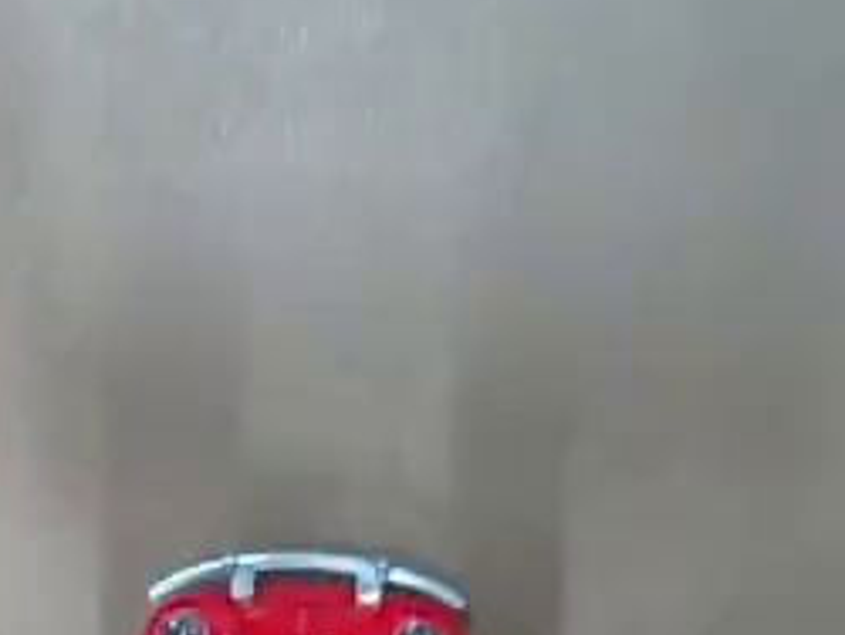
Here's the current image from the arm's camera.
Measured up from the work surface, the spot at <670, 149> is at 0.0 cm.
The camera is 18.4 cm above the work surface.
